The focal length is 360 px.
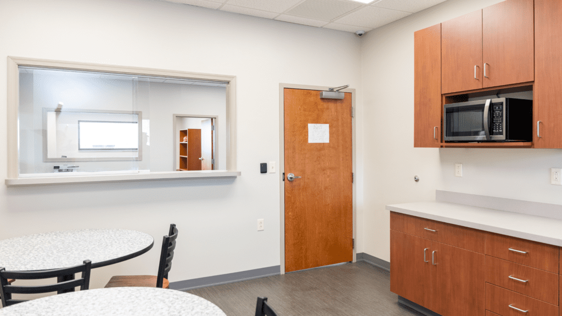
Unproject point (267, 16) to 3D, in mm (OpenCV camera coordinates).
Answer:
(-134, -1409, 3613)

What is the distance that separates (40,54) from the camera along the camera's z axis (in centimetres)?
281

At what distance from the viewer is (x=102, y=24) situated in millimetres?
3018

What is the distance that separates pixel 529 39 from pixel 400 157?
5.50 ft

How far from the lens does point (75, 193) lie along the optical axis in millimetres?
2943

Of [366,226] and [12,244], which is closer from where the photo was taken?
[12,244]

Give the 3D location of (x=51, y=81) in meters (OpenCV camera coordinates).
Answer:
(-1.87, -0.62, 2.97)

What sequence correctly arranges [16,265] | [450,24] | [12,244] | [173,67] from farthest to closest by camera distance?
[173,67] → [450,24] → [12,244] → [16,265]

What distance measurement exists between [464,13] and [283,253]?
2.80 meters

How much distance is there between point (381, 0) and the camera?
3.21 meters

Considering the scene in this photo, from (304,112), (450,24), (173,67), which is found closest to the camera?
(450,24)

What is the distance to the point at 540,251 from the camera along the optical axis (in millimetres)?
2023

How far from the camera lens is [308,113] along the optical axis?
393 centimetres

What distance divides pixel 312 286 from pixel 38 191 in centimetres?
248

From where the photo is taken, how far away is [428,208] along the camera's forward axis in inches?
115

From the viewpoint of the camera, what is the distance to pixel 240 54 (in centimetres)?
358

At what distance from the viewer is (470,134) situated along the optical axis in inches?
104

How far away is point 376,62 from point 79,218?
3.29 m

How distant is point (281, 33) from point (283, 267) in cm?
246

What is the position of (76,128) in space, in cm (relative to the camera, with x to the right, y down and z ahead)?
(-175, -26, 310)

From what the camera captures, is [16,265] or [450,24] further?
[450,24]

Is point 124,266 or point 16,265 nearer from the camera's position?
point 16,265

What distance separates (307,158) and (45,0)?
8.78ft
